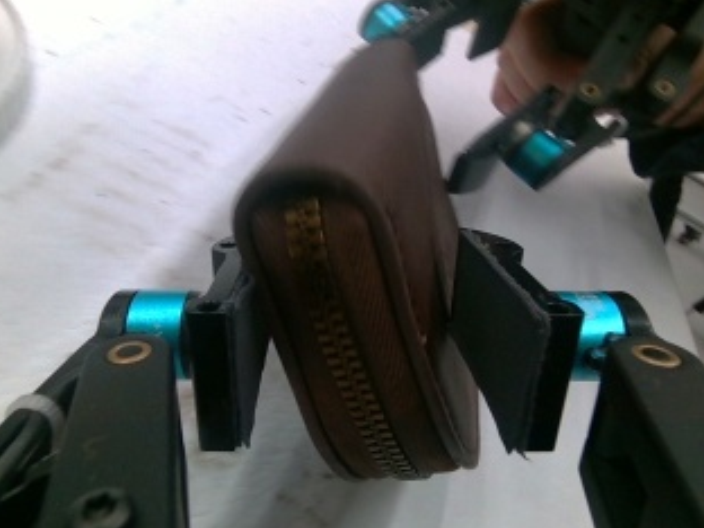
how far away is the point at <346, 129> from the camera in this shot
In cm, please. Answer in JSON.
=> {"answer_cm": 8.6}
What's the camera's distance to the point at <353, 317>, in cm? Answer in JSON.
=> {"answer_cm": 8.0}
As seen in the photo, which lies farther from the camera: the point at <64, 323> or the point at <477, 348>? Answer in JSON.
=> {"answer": "point at <64, 323>"}
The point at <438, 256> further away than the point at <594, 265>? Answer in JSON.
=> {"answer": false}
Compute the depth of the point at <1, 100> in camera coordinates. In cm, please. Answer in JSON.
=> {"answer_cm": 14.4}
